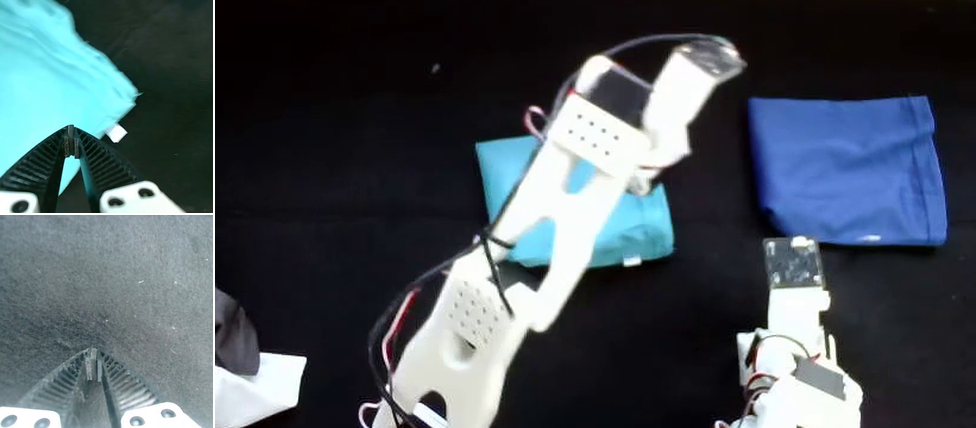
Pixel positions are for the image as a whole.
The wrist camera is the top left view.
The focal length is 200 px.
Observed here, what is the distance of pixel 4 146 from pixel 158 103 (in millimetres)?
157

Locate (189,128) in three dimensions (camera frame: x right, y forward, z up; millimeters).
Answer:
(77, 195, -20)

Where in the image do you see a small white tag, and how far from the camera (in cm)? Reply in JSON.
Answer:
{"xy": [116, 132], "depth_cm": 19.5}

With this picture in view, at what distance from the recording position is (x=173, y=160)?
20.3 cm

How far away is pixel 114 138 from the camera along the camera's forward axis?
196 millimetres

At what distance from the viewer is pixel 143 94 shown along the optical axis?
186 millimetres

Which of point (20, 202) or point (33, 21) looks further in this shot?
point (33, 21)

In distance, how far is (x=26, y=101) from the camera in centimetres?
18.7

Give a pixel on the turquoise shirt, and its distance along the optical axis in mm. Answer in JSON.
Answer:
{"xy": [29, 75], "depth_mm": 181}

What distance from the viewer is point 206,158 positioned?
0.203 m

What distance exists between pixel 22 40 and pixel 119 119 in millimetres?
114

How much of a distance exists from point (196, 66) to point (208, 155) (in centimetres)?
8.7

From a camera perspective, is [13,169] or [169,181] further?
[169,181]

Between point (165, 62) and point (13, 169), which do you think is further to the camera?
point (165, 62)

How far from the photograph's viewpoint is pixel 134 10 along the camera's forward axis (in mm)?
167

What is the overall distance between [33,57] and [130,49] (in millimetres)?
87

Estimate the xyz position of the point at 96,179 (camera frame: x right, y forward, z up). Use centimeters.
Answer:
(-0.5, 8.8, -3.2)

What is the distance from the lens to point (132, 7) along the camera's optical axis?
16.7 centimetres

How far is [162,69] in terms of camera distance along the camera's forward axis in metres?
0.181
